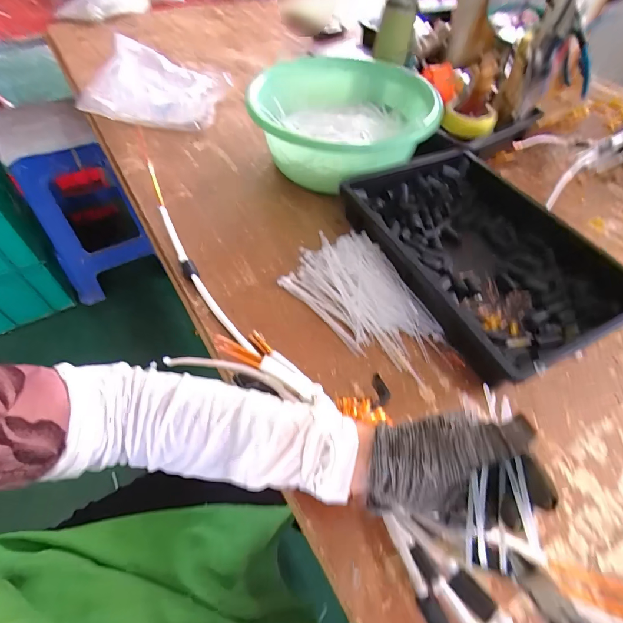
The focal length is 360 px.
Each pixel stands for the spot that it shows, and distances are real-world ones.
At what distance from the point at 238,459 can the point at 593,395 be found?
401mm

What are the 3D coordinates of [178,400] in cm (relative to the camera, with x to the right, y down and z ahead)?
(-10.8, 7.2, 29.3)

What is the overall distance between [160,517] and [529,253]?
0.589 m

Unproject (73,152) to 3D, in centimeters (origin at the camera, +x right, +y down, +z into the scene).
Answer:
(-66.8, -44.6, 101.5)

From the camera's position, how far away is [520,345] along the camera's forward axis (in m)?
0.446

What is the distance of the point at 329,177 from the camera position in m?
0.591

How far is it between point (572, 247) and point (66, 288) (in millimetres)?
1533

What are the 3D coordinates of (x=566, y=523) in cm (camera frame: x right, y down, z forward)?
(23.7, 19.7, 33.6)

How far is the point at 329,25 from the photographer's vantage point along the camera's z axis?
1156mm

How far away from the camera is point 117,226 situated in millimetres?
1337

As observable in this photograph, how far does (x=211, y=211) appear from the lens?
22.93 inches

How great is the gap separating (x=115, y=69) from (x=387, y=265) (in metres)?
0.680

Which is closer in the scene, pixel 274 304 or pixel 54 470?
pixel 54 470

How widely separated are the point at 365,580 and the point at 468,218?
512 mm

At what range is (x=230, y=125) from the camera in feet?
2.316

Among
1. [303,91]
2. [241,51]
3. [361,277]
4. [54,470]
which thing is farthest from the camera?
[241,51]

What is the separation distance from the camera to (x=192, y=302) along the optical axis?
0.466 meters

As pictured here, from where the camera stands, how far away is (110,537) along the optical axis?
0.383m

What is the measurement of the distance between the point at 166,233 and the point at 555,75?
0.814 meters

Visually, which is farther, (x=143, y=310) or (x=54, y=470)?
(x=143, y=310)

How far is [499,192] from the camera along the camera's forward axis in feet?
1.840

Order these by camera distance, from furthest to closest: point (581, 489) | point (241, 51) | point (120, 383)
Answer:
point (241, 51) > point (581, 489) > point (120, 383)

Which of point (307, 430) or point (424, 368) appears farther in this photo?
point (424, 368)
